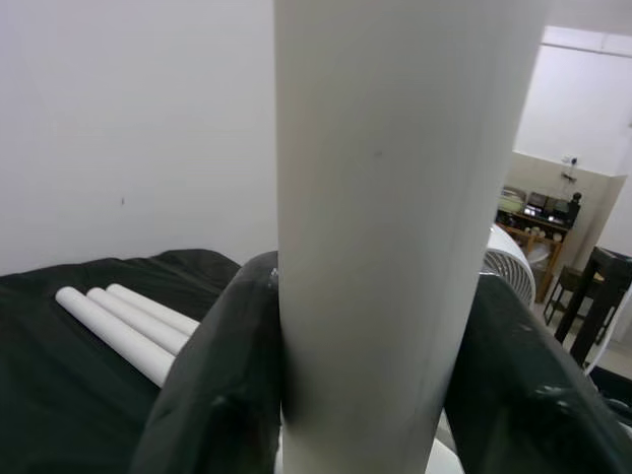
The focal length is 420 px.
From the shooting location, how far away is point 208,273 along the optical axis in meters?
0.735

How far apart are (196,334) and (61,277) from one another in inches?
23.75

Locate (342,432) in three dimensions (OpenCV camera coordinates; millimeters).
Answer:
(5, 34, 70)

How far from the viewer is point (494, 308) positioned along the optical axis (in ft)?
0.219

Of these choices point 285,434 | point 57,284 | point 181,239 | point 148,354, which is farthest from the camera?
point 181,239

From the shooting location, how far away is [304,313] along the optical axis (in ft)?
0.207

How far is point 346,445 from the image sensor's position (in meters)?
0.071

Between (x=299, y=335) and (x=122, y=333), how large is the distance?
45.7 cm

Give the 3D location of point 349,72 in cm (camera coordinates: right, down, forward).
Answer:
(0.4, -2.2, 5.4)

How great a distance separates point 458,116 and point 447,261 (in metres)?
0.020

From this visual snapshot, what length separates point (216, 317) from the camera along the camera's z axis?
0.212 feet

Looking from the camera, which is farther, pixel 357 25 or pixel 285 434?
pixel 285 434

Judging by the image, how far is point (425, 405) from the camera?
2.70 inches

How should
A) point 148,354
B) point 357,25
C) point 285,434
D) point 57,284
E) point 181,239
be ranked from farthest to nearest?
point 181,239, point 57,284, point 148,354, point 285,434, point 357,25

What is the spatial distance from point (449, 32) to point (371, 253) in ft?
0.099

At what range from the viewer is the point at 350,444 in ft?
0.232

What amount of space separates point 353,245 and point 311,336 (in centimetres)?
1.7

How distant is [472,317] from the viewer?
6.8cm

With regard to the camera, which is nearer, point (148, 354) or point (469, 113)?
point (469, 113)

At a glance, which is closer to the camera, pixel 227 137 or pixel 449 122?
pixel 449 122

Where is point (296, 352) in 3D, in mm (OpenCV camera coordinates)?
(-3, 19, 68)

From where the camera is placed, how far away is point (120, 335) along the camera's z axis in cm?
45.7

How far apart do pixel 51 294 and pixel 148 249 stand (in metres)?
0.238
